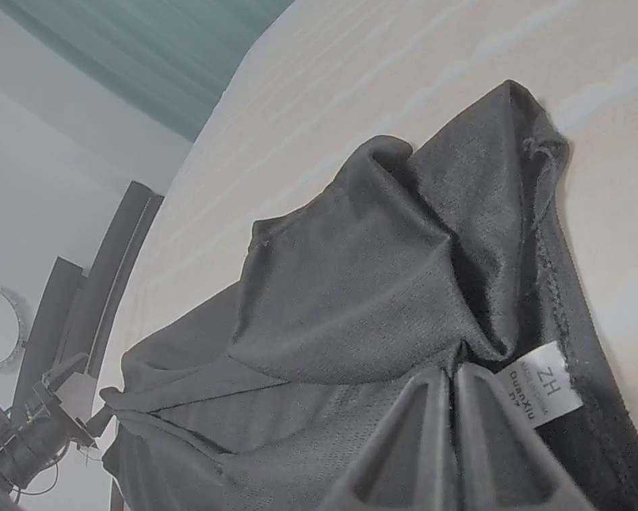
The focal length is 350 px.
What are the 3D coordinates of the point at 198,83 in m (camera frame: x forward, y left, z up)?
(2.076, 0.808, 1.015)

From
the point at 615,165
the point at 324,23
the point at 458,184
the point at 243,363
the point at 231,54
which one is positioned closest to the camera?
the point at 615,165

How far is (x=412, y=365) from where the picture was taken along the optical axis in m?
0.114

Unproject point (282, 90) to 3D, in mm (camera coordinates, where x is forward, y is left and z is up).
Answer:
(479, 62, 228)

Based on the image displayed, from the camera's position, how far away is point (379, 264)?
14.4 centimetres

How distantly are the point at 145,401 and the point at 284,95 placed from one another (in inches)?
15.48

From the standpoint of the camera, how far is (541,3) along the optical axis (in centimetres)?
13.2

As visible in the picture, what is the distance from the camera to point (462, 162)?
12.0 cm

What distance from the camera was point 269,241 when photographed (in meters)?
0.234

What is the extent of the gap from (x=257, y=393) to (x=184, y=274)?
11.84 inches

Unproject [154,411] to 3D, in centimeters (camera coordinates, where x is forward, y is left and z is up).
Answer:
(35.0, 17.0, -15.5)

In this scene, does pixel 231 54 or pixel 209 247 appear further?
pixel 231 54

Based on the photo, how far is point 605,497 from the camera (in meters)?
0.061

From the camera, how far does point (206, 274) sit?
389mm

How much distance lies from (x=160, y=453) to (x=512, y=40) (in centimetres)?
38.8

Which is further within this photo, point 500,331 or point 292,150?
point 292,150

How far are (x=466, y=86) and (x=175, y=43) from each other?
86.37 inches

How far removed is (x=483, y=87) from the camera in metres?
0.148

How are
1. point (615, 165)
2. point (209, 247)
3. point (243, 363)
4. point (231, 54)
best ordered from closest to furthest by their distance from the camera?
1. point (615, 165)
2. point (243, 363)
3. point (209, 247)
4. point (231, 54)

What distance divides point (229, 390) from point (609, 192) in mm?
235

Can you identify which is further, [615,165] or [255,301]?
[255,301]

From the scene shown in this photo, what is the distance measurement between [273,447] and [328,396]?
0.042 metres

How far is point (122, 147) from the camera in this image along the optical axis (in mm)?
2274
